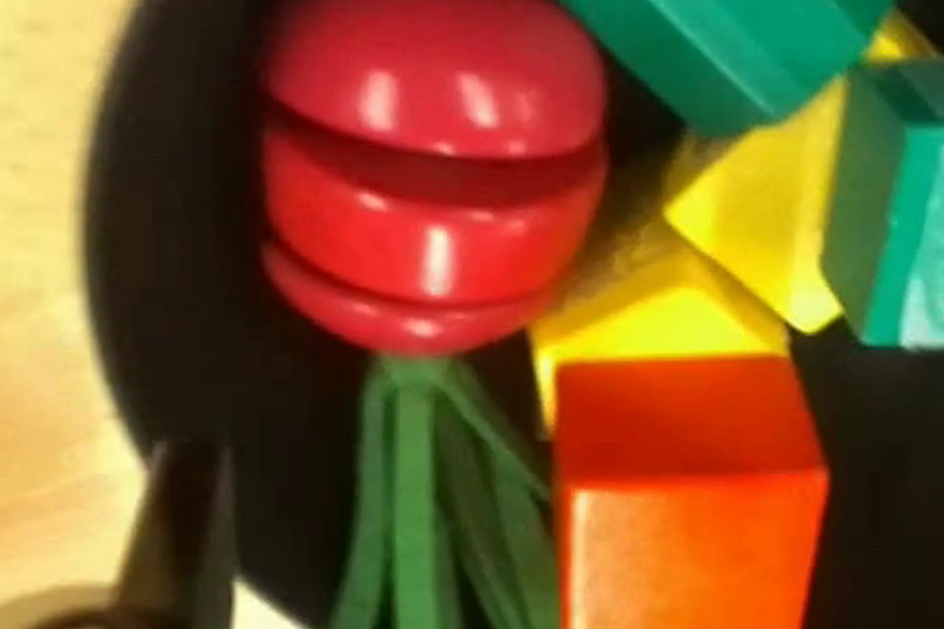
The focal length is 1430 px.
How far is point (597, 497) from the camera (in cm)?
20.6
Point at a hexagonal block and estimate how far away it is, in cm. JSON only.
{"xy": [750, 181], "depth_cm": 21.5}
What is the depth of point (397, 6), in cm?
19.7
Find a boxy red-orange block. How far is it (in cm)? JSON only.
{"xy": [688, 453], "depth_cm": 20.8}
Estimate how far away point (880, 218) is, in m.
0.194
